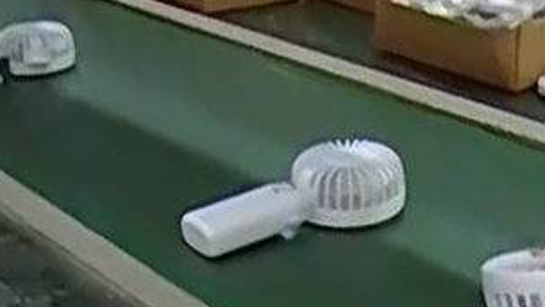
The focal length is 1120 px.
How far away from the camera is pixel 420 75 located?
1.221 meters

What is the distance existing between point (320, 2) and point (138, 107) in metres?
0.432

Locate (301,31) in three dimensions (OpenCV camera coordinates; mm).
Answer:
(38, -168, 1565)

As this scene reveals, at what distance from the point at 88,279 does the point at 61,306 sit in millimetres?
38

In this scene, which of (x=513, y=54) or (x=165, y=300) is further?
(x=513, y=54)

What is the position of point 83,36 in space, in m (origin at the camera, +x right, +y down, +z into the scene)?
(-0.229, -0.142, 1.358)

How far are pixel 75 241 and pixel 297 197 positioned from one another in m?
0.171

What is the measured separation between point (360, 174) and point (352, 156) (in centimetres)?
1.6

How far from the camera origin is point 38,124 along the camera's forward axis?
1150 mm

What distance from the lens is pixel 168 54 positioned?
4.361ft

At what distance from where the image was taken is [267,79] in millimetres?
1301

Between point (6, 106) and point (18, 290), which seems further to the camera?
point (6, 106)

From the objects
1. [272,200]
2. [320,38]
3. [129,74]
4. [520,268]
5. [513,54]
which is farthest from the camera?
[320,38]

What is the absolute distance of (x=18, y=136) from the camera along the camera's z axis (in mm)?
1099

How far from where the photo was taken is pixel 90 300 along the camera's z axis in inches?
29.44

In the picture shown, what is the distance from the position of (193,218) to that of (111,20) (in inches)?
27.22

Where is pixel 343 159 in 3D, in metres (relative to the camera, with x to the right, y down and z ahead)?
(0.054, 0.005, 0.869)

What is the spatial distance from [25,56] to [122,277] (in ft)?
1.740

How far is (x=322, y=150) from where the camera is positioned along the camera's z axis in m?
0.880

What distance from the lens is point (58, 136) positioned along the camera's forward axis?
1.124 metres

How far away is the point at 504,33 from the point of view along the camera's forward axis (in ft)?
3.754

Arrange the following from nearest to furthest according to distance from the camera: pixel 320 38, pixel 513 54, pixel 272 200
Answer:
pixel 272 200 < pixel 513 54 < pixel 320 38
